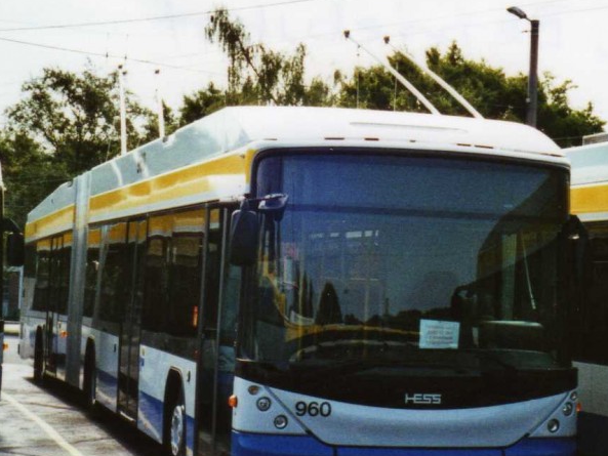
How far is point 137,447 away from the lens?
14.1 meters

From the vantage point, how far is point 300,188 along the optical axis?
359 inches

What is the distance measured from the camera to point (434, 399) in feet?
30.0

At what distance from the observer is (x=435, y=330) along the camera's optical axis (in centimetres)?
911

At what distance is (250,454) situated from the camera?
9.06 m

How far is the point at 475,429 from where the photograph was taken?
9.21 meters

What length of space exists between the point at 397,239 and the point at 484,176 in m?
0.79

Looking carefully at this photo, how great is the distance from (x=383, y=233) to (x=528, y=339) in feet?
4.13

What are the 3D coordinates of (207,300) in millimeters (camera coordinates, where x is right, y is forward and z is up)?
(-740, 10561, -559)

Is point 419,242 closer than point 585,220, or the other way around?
point 419,242

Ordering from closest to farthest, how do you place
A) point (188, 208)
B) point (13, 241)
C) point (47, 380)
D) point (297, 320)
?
point (297, 320) < point (188, 208) < point (13, 241) < point (47, 380)

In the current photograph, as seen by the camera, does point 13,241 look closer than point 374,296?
No

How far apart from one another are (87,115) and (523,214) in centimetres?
6013

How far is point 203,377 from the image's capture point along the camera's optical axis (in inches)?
416

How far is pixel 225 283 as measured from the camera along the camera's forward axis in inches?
398

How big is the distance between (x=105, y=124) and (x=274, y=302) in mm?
60178

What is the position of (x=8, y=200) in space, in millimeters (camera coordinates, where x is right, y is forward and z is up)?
(-14832, 69023, 1390)

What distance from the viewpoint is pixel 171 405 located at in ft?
38.9

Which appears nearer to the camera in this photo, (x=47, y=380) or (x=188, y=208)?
(x=188, y=208)

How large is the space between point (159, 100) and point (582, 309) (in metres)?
18.8

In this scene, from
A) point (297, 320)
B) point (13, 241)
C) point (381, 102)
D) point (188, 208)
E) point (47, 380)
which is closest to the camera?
point (297, 320)

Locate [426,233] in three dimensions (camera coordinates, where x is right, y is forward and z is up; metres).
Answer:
(0.81, 9.18, -0.03)

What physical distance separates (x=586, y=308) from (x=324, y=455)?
9.35 feet
